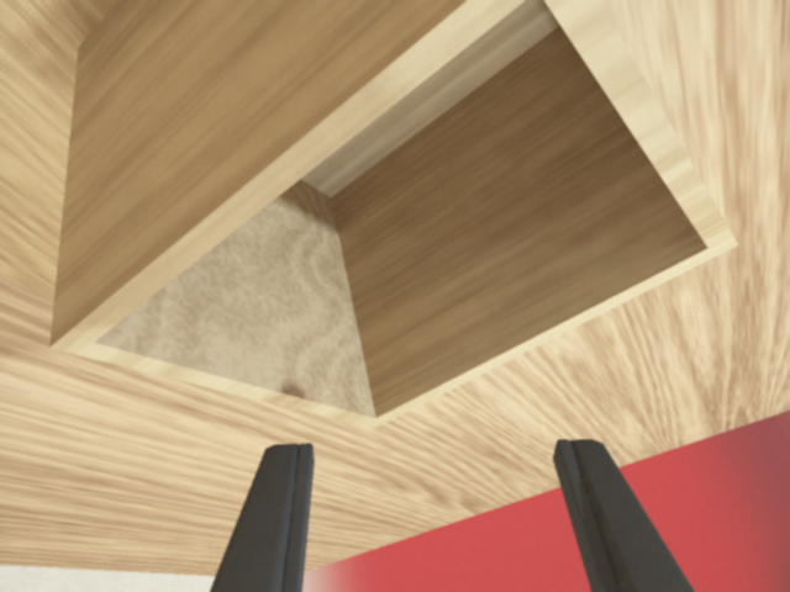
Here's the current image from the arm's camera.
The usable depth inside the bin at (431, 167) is 87 mm.
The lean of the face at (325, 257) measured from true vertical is 0 deg.
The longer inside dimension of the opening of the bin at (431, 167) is 99 mm.
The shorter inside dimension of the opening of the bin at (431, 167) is 86 mm.
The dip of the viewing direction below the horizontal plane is 32 deg.
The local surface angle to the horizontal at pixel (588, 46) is 0 deg.
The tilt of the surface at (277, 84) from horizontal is 90 deg.
